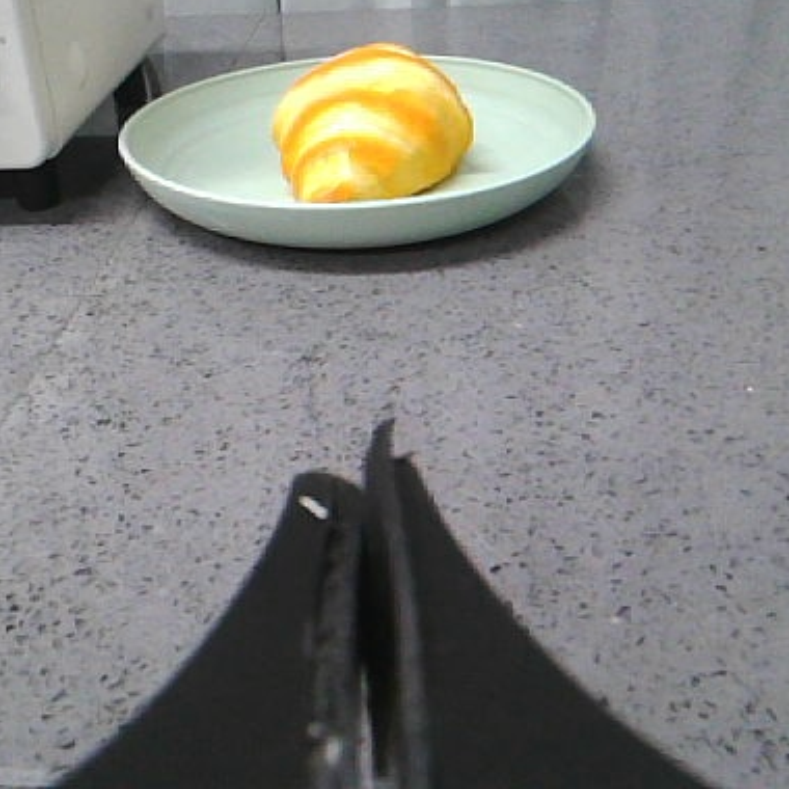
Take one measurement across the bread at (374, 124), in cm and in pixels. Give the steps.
True size ≈ 7.8 cm
Edges: (278, 150), (465, 100)
Size in pixels = √((465 − 278)² + (150 − 100)²) = 194 px
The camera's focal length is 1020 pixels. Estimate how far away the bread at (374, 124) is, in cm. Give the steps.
Depth = focal length × true size / size in pixels = 1020 × 7.8 / 194 = 41.0 cm
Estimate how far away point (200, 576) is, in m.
0.230
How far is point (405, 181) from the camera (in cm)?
39.5
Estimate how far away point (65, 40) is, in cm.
41.1
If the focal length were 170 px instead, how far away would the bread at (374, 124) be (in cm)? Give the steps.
Depth = focal length × true size / size in pixels = 170 × 7.8 / 194 = 6.8 cm
